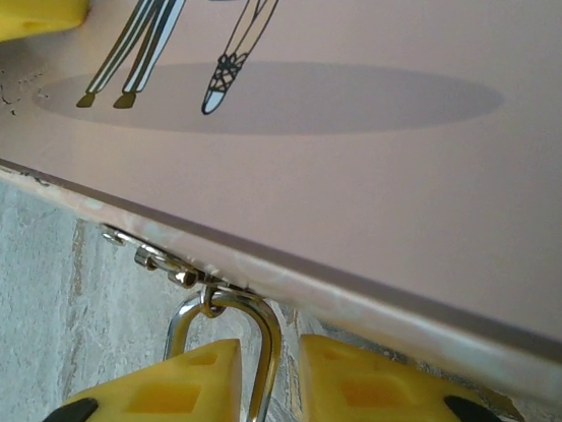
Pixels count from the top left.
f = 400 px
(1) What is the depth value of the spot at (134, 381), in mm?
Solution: 70 millimetres.
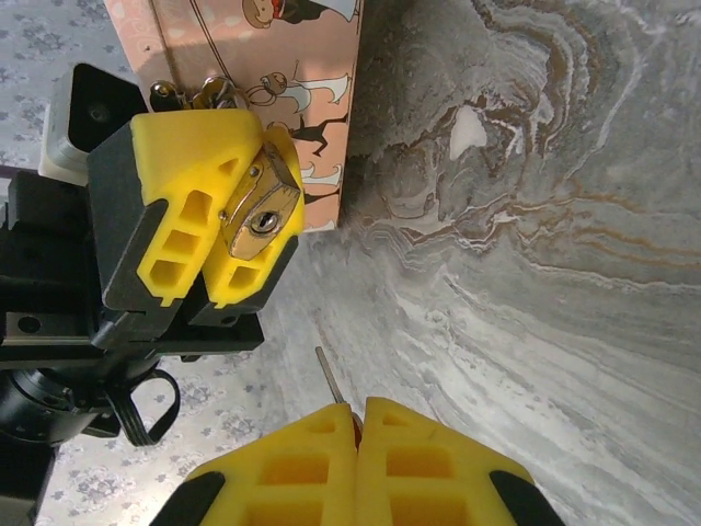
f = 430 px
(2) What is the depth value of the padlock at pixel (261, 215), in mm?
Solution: 123 millimetres.
